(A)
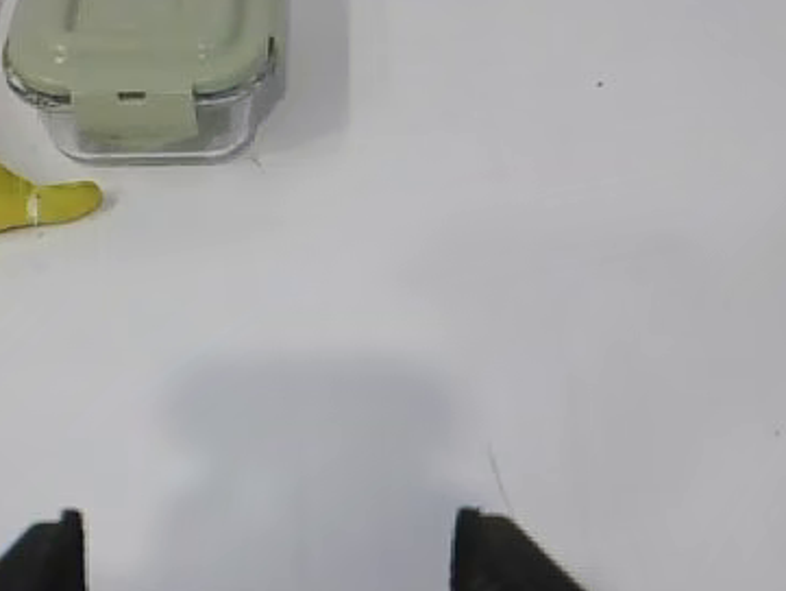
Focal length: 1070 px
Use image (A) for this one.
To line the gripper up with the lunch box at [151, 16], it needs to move 4 centimetres to the left.
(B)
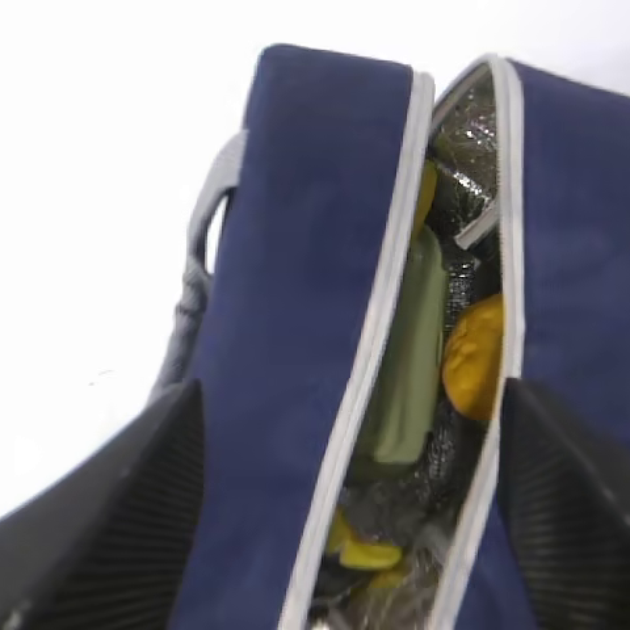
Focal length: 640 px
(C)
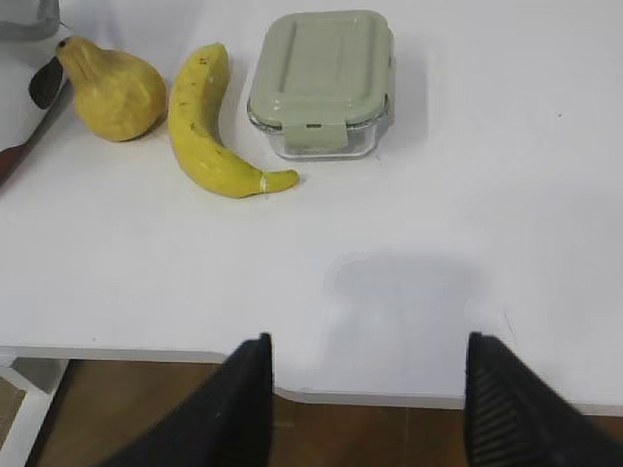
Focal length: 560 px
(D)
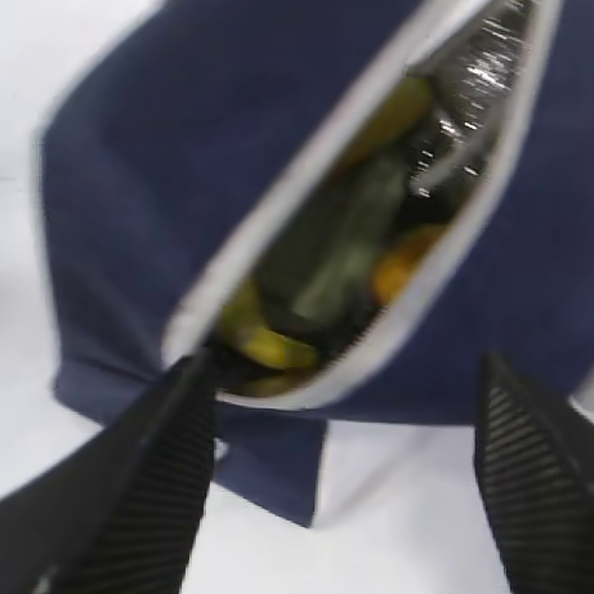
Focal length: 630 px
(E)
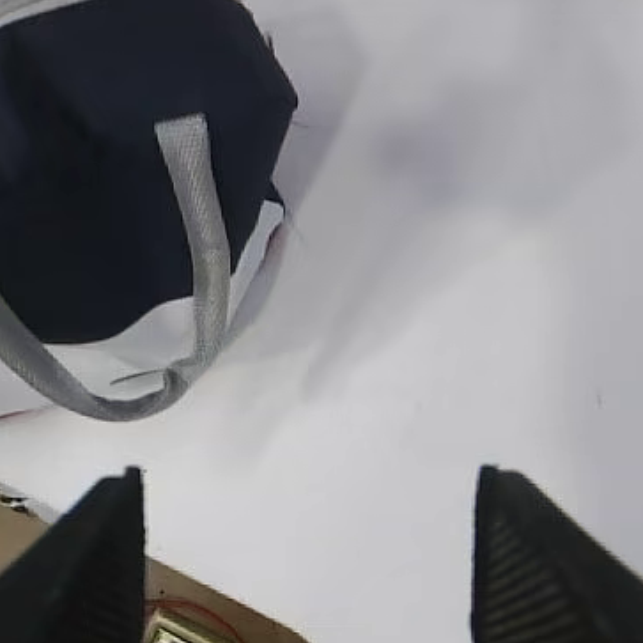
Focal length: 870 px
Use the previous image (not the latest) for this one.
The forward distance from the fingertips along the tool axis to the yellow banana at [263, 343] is 11 centimetres.
